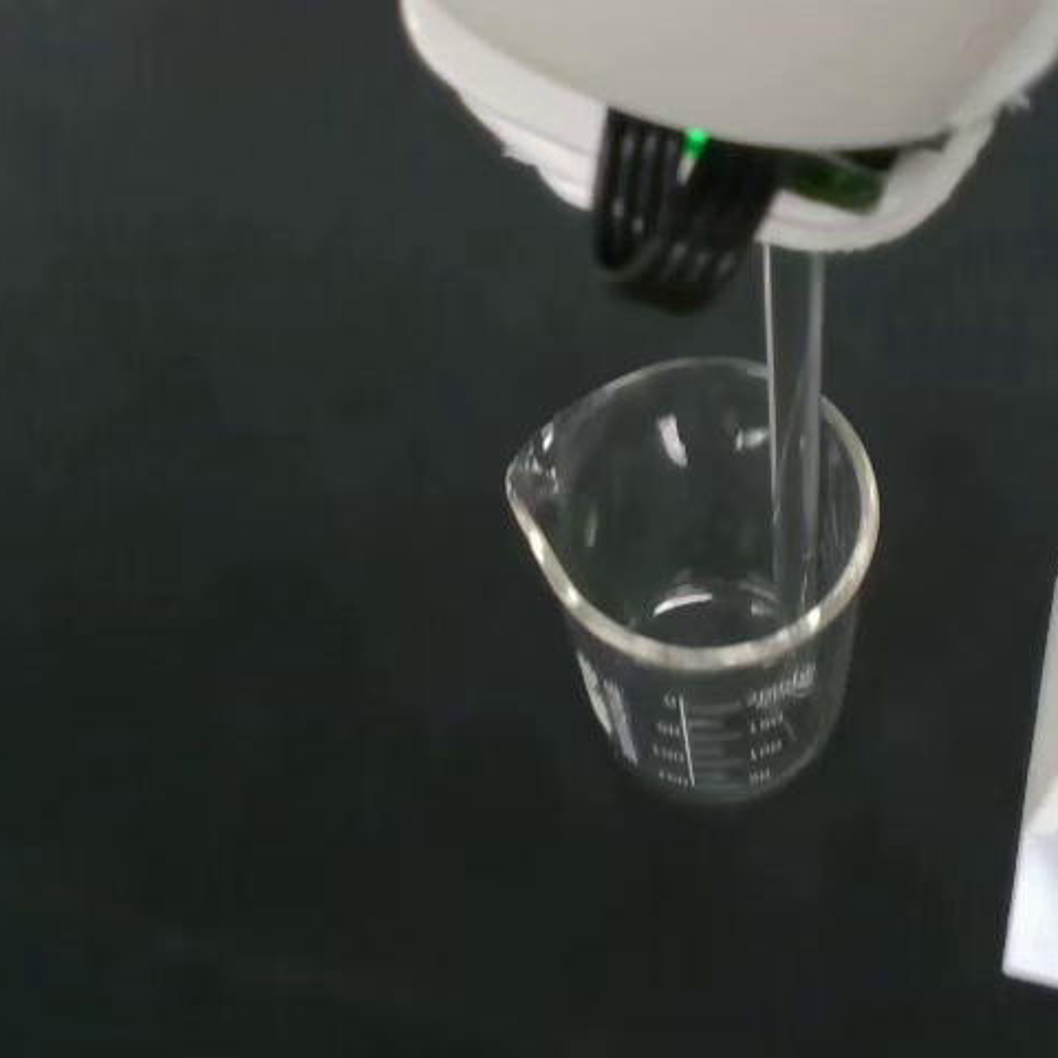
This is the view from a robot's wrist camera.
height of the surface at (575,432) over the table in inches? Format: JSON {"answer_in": 4}
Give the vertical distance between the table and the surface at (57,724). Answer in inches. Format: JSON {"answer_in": 0}
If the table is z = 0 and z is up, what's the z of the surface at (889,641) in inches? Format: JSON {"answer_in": 0}
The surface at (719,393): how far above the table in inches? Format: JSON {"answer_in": 4}
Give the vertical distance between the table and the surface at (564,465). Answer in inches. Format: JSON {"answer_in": 3}
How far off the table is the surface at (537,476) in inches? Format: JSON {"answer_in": 4}
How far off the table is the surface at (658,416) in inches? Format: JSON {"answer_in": 3}
